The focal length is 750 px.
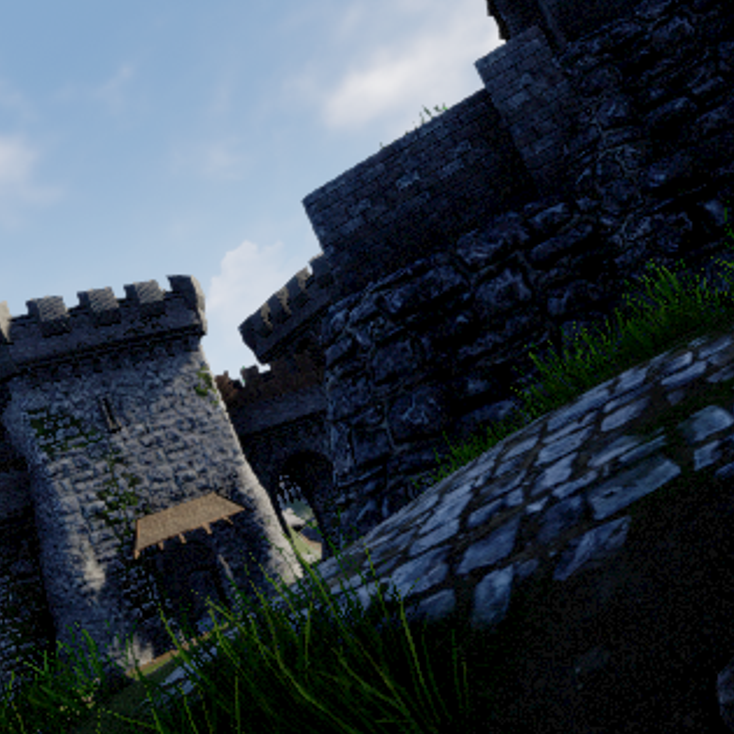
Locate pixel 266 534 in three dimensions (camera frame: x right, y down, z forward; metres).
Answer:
(-5.07, 8.23, 36.84)

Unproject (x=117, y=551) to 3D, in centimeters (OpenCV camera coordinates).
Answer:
(-1124, 821, 3291)

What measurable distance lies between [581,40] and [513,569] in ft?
32.1

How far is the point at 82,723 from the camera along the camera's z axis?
3976mm

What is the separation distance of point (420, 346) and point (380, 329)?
59cm

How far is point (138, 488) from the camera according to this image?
3446 cm

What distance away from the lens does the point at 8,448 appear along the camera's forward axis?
34.9 metres

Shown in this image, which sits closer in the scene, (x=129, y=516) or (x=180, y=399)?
(x=129, y=516)

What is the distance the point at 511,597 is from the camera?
2653 mm

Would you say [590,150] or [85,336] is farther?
[85,336]

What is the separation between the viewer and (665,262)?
9383 mm

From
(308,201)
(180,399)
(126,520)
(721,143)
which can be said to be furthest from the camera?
(180,399)

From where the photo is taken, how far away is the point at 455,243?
1083 centimetres

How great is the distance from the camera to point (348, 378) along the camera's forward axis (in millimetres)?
10498

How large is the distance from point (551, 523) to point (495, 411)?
6.91 m

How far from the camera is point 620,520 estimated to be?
264 cm

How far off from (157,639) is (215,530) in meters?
5.58

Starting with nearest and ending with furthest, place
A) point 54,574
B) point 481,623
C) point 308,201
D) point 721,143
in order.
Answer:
point 481,623
point 721,143
point 308,201
point 54,574

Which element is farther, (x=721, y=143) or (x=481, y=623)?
(x=721, y=143)

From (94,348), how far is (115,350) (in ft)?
3.46

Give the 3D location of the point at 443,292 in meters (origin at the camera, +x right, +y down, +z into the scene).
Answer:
(1.02, -1.04, 10.40)

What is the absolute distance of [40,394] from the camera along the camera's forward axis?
33330mm

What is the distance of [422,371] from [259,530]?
28491 millimetres
